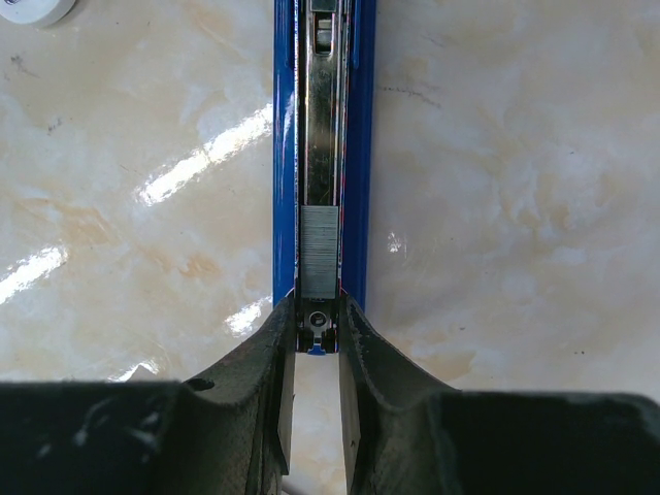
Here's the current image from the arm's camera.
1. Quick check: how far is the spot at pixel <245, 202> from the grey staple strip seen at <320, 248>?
0.039 metres
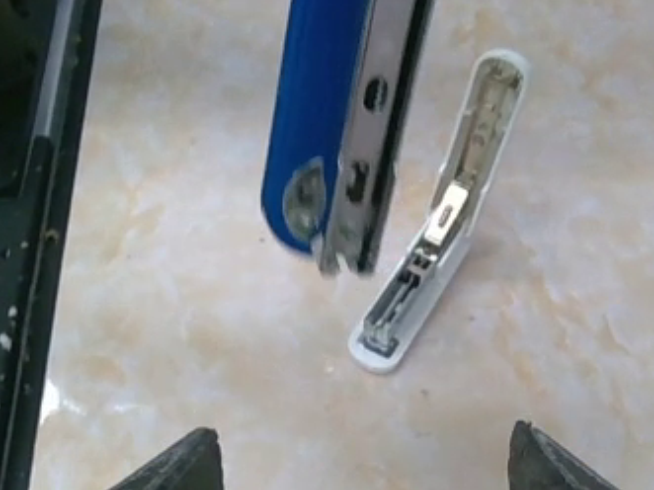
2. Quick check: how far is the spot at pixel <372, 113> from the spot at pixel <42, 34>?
0.425 metres
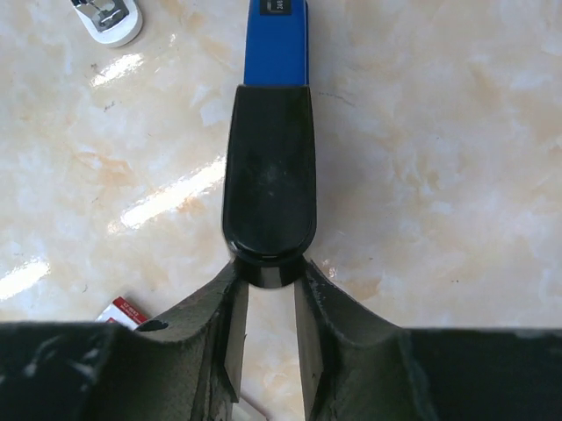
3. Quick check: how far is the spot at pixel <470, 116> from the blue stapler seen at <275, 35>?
0.122 metres
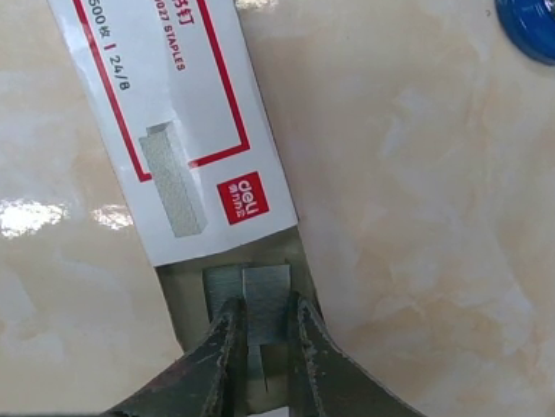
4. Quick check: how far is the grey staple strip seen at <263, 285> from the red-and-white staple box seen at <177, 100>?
0.053 metres
